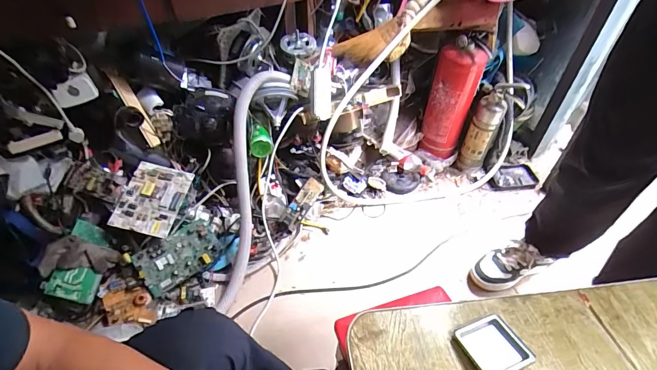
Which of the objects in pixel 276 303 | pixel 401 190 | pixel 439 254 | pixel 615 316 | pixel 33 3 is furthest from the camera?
pixel 401 190

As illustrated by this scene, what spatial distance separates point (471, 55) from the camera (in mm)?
1127

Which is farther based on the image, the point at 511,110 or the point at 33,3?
the point at 511,110

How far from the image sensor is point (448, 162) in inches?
53.86

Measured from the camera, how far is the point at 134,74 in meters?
0.983

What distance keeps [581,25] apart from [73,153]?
5.043ft

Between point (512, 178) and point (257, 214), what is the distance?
918 mm

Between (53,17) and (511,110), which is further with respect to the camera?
(511,110)

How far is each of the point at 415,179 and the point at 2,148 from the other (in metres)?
1.139

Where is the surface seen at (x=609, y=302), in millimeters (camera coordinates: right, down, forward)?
(395, 165, 519)

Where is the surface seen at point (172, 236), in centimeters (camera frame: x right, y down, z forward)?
(-42.3, 14.0, 99.9)

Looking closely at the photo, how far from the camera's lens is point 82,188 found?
949mm

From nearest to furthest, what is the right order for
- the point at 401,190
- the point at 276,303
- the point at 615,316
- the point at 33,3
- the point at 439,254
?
the point at 615,316 → the point at 33,3 → the point at 276,303 → the point at 439,254 → the point at 401,190

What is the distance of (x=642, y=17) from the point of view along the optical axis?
62.3 cm

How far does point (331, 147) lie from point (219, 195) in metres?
0.391

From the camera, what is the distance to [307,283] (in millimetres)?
1046

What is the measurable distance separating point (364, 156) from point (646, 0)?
812 millimetres

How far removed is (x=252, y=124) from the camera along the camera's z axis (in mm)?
1076

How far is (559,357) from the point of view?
0.460 meters

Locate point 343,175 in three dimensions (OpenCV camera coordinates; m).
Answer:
(0.051, -0.033, 1.264)

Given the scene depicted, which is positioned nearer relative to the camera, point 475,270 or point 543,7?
point 475,270

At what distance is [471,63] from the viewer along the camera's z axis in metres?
1.134

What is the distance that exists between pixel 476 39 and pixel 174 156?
98.5cm
